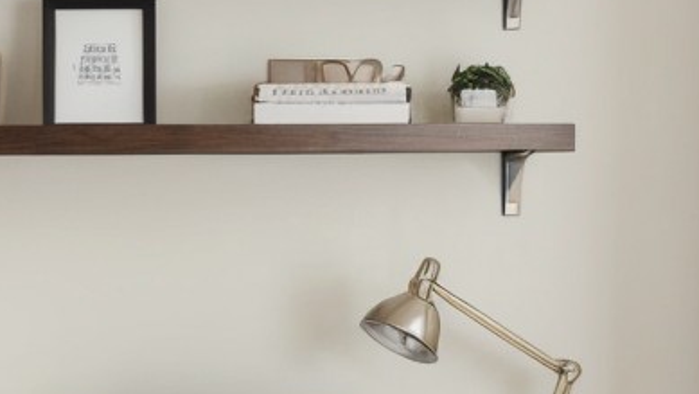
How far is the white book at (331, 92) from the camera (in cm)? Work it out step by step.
Edges: (253, 95), (409, 93)
Real size ≈ 25.6 cm
Apparent size = √((409 - 253)² + (95 - 93)²) = 156 px
Focal length ≈ 1830 px
Depth = focal length · real size / apparent size = 1830 · 25.6 / 156 = 300.3 cm
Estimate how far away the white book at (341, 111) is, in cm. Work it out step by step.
Edges: (252, 113), (411, 113)
Real size ≈ 26.1 cm
Apparent size = 411 - 252 = 159 px
Depth = focal length · real size / apparent size = 1830 · 26.1 / 159 = 300.4 cm
